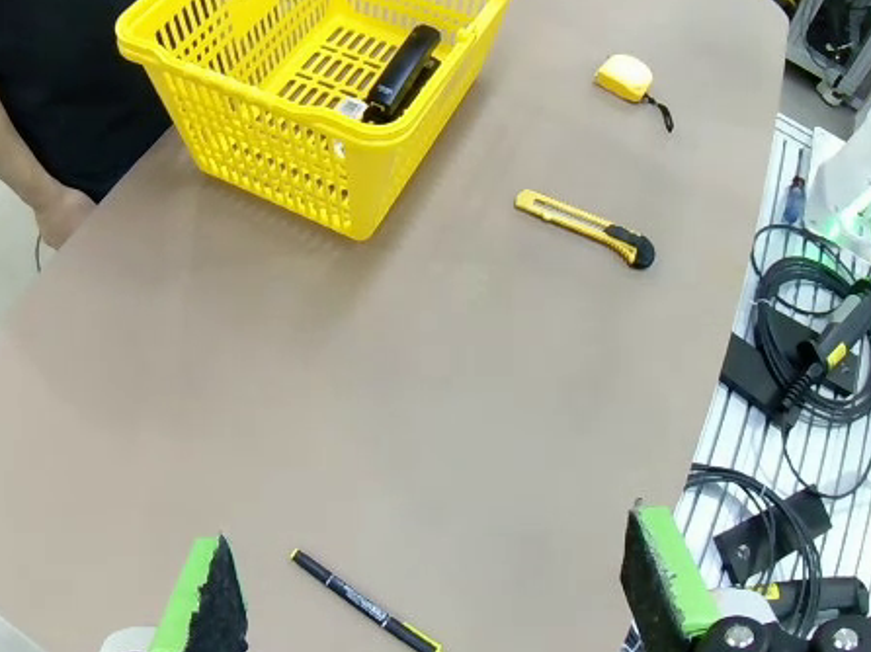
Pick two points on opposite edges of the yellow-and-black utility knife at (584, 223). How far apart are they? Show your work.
Physical size ≈ 14.4 cm
Edge pixels: (521, 192), (654, 259)
Size in pixels = sqrt((654 - 521)^2 + (259 - 192)^2) = 149 px
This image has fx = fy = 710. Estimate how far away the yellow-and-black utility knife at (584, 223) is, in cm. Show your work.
Depth = focal length * physical size / size in pixels = 710 * 14.4 / 149 = 68.6 cm
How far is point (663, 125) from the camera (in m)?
0.745
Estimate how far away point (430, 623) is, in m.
0.491
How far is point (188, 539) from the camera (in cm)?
50.8
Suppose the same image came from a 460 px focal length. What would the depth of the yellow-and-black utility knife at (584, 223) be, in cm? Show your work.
Depth = focal length * physical size / size in pixels = 460 * 14.4 / 149 = 44.5 cm
